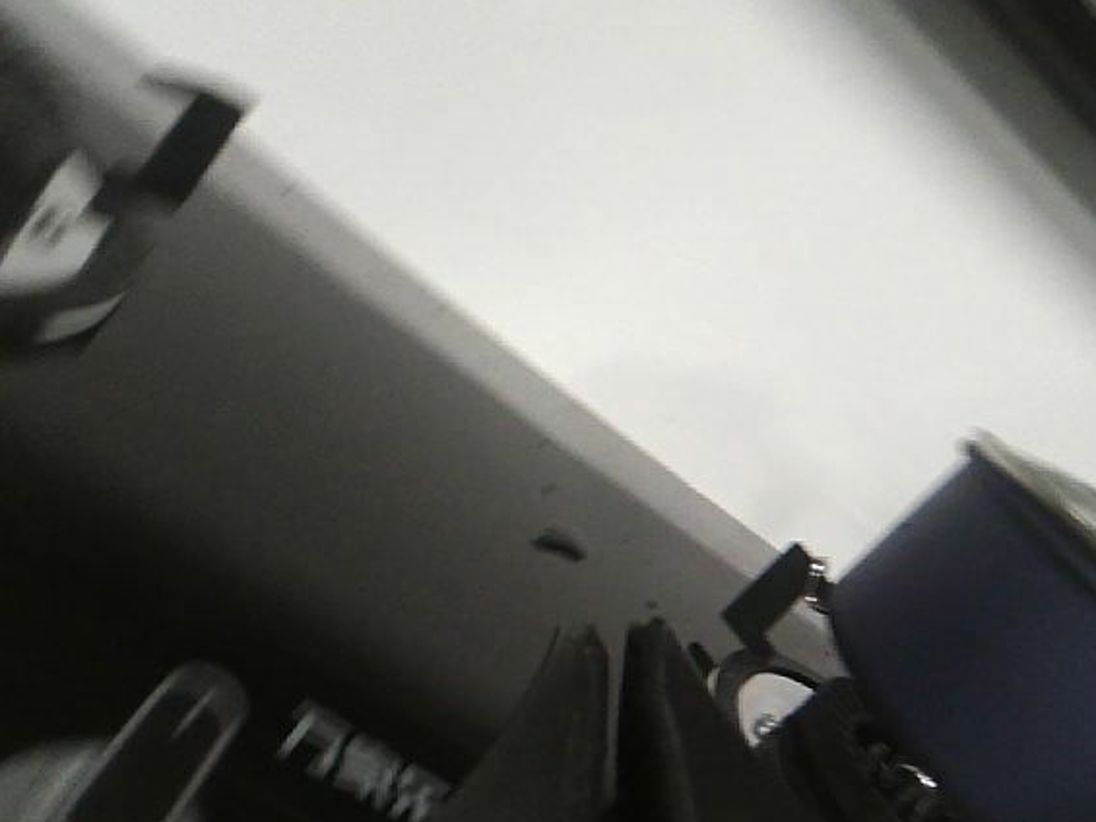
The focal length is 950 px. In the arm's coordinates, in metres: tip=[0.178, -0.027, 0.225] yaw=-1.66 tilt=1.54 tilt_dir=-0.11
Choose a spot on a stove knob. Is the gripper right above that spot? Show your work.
Stove knob: pixel (113, 809)
Where the gripper would land: below the picture
Error right in the picture ≈ -0.034 m
Error up in the picture ≈ 0.050 m
Picture right, in the arm's axes = (cos(yaw), sin(yaw)) = (cos(-1.66), sin(-1.66)) = (-0.089, -0.996)
Picture up, in the arm's axes = (-sin(yaw), cos(yaw)) = (0.996, -0.089)
Move = error right × picture right + error up × picture up = -0.034 × (-0.089, -0.996) + 0.050 × (0.996, -0.089) = (0.053, 0.029) m
New position = tip + move = (0.178, -0.027) + (0.053, 0.029) = (0.231, 0.002) m
Length of the move = √(0.053² + 0.029²) = 0.060 m
Lined up (within 0.02 m)? 0.060 ≥ 0.02, so no
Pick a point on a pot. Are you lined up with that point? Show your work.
Pot: pixel (1025, 695)
Where the gripper would land: below the picture
Error right in the picture ≈ 0.165 m
Error up in the picture ≈ 0.138 m
Picture right, in the arm's axes = (cos(yaw), sin(yaw)) = (cos(-1.66), sin(-1.66)) = (-0.089, -0.996)
Picture up, in the arm's axes = (-sin(yaw), cos(yaw)) = (0.996, -0.089)
Move = error right × picture right + error up × picture up = 0.165 × (-0.089, -0.996) + 0.138 × (0.996, -0.089) = (0.123, -0.177) m
New position = tip + move = (0.178, -0.027) + (0.123, -0.177) = (0.301, -0.204) m
Length of the move = √(0.123² + (-0.177)²) = 0.216 m
Lined up (within 0.02 m)? 0.216 ≥ 0.02, so no
